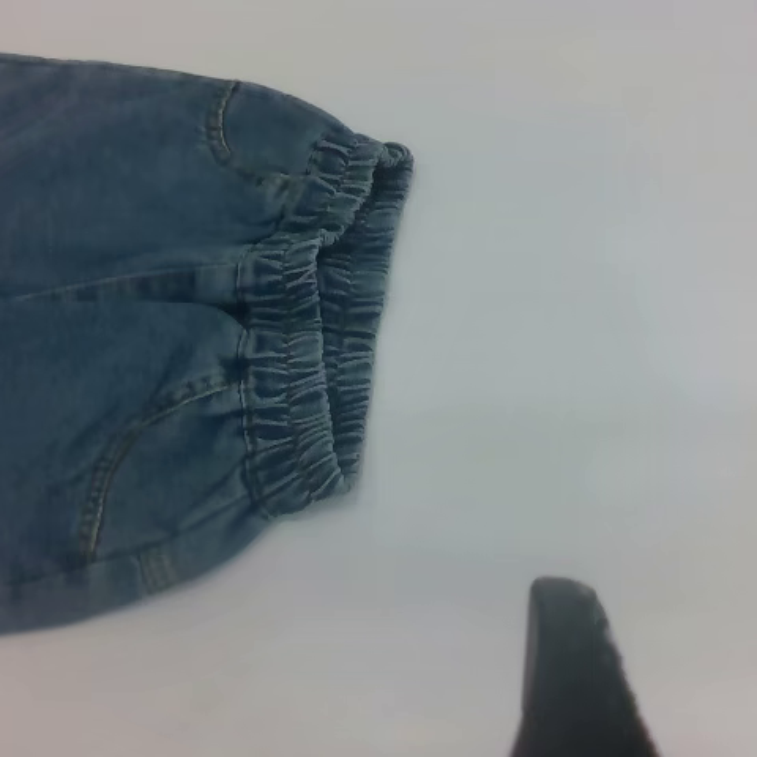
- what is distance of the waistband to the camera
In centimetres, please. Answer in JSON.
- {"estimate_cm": 49.8}
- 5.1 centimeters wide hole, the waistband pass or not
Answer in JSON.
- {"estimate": false}
